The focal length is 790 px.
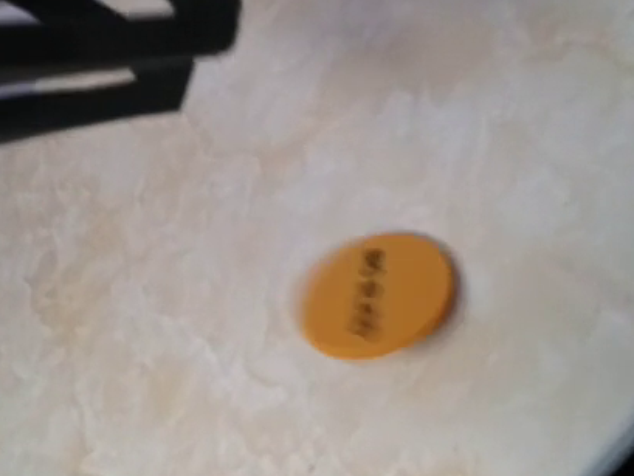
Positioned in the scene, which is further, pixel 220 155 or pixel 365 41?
pixel 220 155

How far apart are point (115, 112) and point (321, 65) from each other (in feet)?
0.442

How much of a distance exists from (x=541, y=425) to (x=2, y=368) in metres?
0.295

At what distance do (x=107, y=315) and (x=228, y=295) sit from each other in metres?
0.078

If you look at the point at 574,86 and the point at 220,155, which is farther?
the point at 220,155

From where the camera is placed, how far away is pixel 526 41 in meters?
0.259

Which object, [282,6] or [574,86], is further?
[282,6]

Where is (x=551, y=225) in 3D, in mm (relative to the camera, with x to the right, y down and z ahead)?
(67, -3, 223)

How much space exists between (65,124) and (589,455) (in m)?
0.160

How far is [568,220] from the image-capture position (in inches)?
8.66

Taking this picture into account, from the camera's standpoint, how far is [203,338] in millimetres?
299

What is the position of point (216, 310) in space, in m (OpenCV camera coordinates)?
(-0.038, 0.028, 0.301)

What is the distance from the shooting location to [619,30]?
0.236 m

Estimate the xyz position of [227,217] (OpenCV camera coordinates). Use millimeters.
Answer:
(-37, -8, 322)

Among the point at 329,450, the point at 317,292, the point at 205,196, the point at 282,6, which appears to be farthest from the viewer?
the point at 282,6

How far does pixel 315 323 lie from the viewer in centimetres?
25.1

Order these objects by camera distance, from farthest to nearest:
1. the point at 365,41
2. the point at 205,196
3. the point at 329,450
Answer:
the point at 205,196 → the point at 365,41 → the point at 329,450

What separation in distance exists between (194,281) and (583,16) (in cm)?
17.8

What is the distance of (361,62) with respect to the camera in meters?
0.310

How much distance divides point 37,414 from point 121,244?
0.293 feet

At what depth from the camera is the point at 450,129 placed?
0.264 meters

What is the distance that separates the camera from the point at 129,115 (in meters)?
0.213

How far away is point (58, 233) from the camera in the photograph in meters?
0.414
